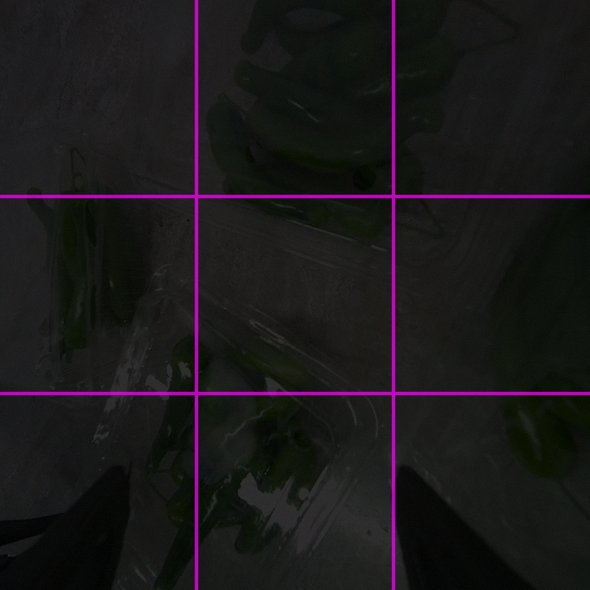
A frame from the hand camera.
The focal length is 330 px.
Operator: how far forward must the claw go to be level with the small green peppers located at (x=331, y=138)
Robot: 9.8 centimeters.
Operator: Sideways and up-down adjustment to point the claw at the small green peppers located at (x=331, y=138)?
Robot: 2.6 centimeters to the right, 8.0 centimeters up.
